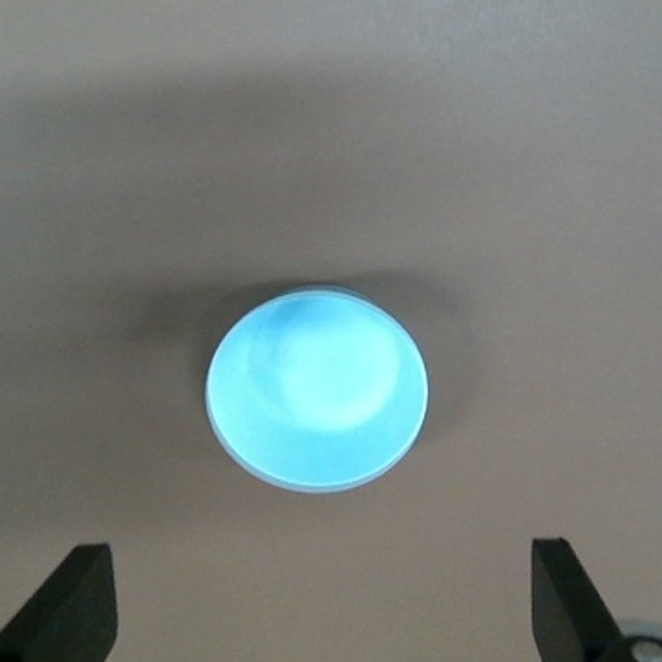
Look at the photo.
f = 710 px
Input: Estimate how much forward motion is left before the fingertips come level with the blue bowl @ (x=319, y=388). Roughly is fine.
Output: 265 millimeters.
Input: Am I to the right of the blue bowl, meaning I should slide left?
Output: Yes.
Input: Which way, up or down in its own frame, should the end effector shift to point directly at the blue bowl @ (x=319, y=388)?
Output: Down.
